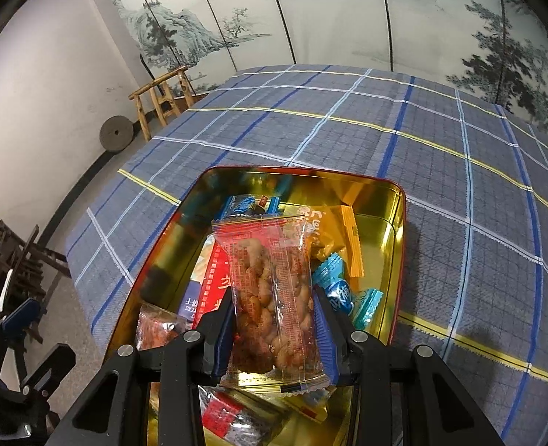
Of the two, the spot at pixel x=369, y=244 and the spot at pixel x=353, y=268, the farther is the spot at pixel x=369, y=244.
The spot at pixel x=87, y=186 sits 2153 mm from the camera.
The spot at pixel x=409, y=213 sits 184 mm from the camera.
Comparing the spot at pixel x=90, y=234 with the spot at pixel x=435, y=197, the object at greater depth is the spot at pixel x=90, y=234.
The distance between the camera and the spot at pixel x=259, y=110 comes out to 367 mm.
A straight line from the spot at pixel x=353, y=268 to the spot at pixel x=87, y=186 would be 3196 mm long.
